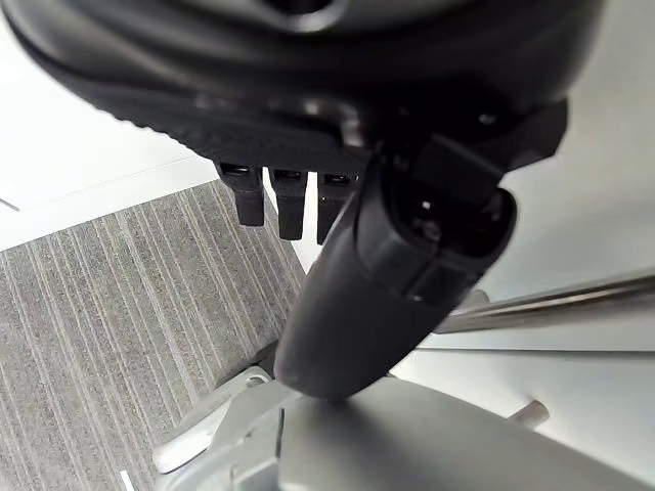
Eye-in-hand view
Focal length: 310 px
Between the spot at <540, 298> and the spot at <592, 97>, what's the distance?
[A] 6 cm [B] 4 cm
A
What's the z-distance of the spot at <141, 277> from the camera?
[A] 27 cm [B] 59 cm
B
Between the spot at <141, 277> and the spot at <372, 467>, how far is it?
[A] 197 cm [B] 66 cm [C] 38 cm [D] 114 cm
B
So how far away from us is the spot at <592, 97> in this picture?
[A] 5 cm [B] 3 cm [C] 8 cm
C
Checking: how far is the spot at <540, 298> from my camera right now?
[A] 15 cm [B] 10 cm
B
